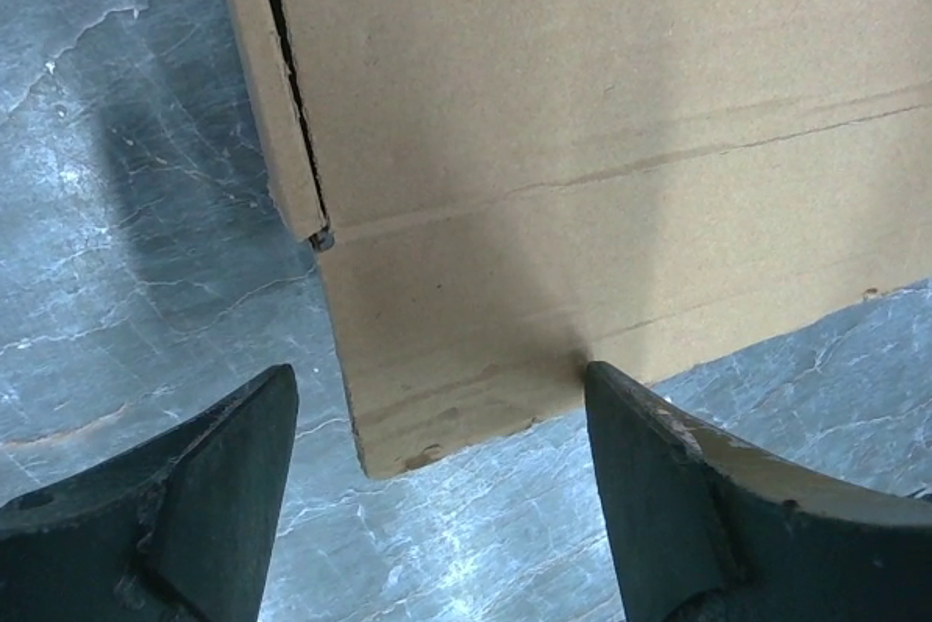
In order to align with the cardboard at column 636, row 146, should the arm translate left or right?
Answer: Right.
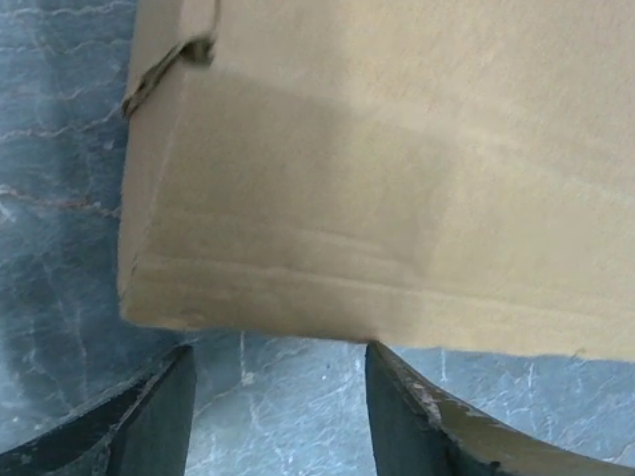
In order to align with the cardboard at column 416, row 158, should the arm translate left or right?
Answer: Right.
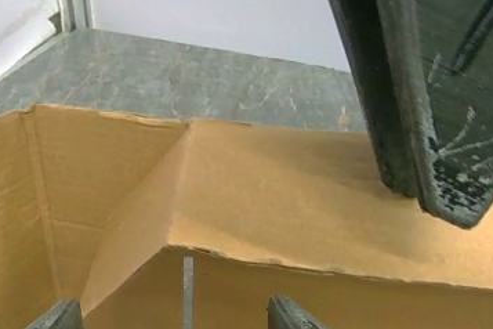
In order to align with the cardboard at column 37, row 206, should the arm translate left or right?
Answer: Left.
